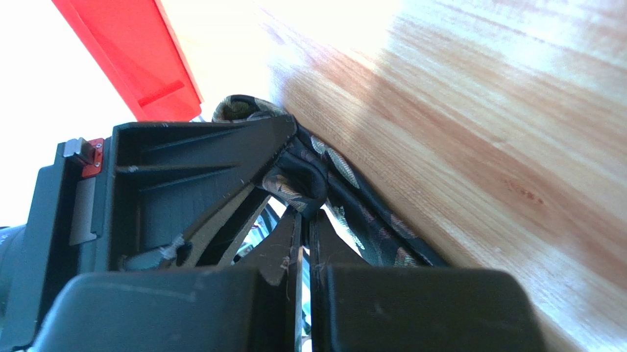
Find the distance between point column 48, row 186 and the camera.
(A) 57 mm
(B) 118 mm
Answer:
B
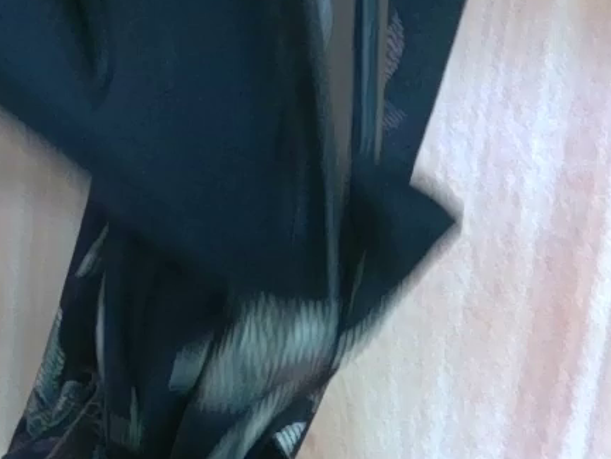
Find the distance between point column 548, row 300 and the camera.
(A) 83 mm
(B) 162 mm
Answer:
B
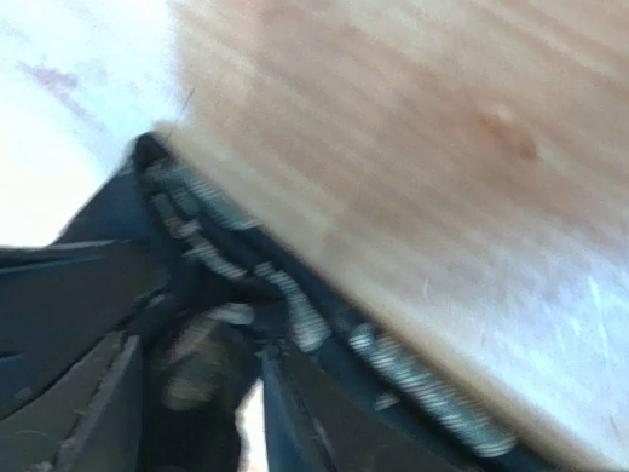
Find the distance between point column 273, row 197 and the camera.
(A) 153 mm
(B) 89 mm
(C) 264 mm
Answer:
A
